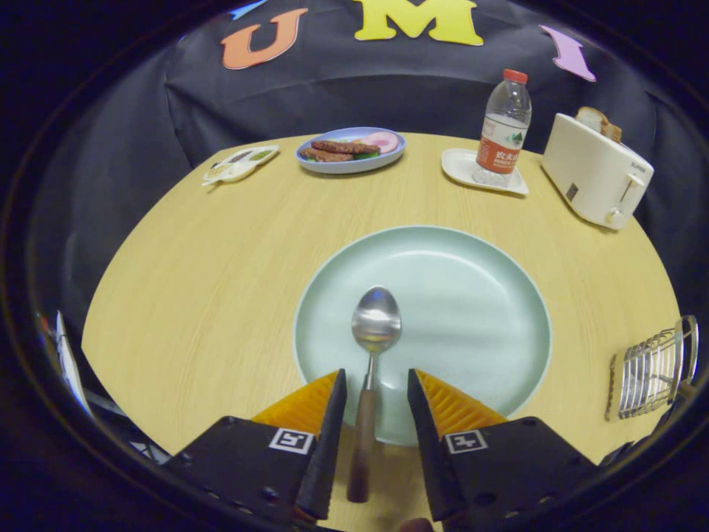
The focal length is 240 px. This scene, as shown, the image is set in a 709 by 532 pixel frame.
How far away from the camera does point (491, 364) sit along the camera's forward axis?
0.473 feet

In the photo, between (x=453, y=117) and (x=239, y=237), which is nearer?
(x=239, y=237)

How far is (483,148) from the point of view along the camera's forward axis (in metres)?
0.269

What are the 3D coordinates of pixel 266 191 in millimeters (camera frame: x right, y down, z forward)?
(-152, -143, 365)

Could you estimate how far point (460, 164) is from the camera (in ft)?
1.182

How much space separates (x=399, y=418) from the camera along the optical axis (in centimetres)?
12.8

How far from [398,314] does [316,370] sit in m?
0.081

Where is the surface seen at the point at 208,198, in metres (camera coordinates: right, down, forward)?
(-0.297, -0.154, 0.393)

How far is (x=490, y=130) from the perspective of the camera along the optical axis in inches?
9.17

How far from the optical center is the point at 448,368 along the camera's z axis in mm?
150

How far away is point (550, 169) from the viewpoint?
0.297 meters

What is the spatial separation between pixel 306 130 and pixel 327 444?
790mm

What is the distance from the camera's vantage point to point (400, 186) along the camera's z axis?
33.2cm

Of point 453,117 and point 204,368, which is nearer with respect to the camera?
point 204,368

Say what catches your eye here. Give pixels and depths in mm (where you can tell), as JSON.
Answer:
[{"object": "clear water bottle", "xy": [504, 127]}, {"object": "white toaster", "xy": [595, 179]}, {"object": "round wooden desk", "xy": [213, 251], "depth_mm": 278}, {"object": "white tray", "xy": [458, 165], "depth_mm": 359}, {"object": "small white dish", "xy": [238, 164], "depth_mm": 435}, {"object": "spoon", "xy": [370, 369], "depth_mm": 151}]

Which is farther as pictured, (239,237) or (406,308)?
(239,237)

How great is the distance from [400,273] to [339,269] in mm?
55

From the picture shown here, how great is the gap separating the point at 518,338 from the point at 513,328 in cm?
1.2
